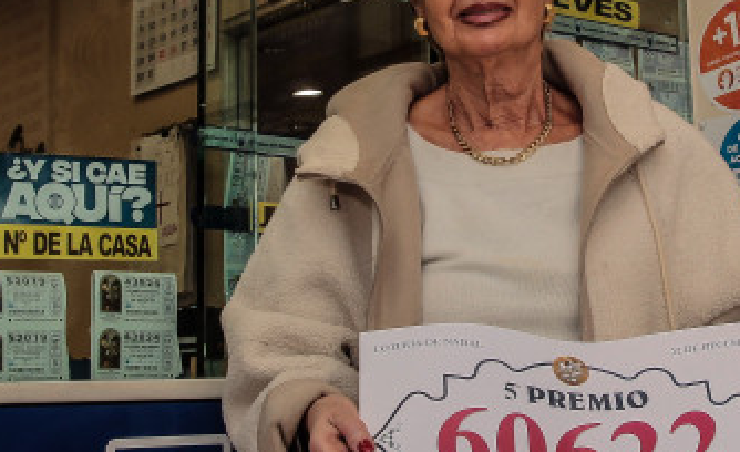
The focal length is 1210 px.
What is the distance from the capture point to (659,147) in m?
1.65

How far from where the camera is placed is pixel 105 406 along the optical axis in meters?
1.84

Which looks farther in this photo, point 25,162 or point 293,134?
point 293,134

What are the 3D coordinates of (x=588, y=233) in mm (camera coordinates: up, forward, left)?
(-10, 1554, -283)

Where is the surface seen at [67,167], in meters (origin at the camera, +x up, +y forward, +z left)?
(0.10, 2.10, 0.50)

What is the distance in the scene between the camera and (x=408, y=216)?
1.58 m

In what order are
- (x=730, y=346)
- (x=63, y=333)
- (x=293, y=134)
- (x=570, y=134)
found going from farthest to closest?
(x=293, y=134), (x=63, y=333), (x=570, y=134), (x=730, y=346)

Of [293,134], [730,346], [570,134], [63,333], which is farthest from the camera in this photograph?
[293,134]

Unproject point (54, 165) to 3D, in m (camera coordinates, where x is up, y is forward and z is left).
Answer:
(0.10, 2.09, 0.52)

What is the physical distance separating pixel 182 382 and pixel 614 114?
2.60ft

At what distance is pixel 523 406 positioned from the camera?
1429 mm

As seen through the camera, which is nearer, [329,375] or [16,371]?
[329,375]

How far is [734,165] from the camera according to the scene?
284 cm

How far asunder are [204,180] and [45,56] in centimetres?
36

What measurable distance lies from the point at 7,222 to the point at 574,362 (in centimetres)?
103

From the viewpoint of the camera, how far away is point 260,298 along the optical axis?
166cm

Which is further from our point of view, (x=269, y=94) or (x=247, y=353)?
(x=269, y=94)

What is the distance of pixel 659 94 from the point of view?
299 centimetres

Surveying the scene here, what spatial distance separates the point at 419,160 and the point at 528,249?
0.68 ft

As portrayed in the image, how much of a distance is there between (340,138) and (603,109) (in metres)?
0.37

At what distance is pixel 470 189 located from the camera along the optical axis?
163cm

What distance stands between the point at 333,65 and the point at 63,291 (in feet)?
2.59

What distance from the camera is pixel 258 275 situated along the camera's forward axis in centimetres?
167
